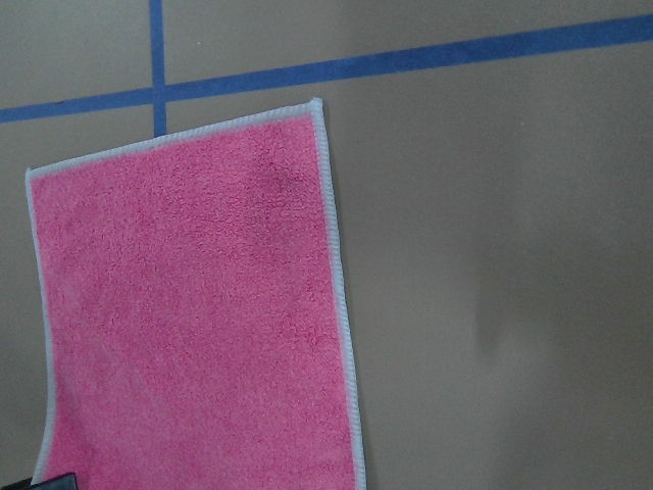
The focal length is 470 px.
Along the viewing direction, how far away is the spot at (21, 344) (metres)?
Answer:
0.363 metres.
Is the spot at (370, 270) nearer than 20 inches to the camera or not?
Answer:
Yes.
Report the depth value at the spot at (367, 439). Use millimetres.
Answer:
246 millimetres.
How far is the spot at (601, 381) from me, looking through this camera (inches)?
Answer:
7.8 inches.
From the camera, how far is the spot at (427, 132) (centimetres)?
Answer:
22.1 centimetres.
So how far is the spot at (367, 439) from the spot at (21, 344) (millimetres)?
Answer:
284 millimetres.
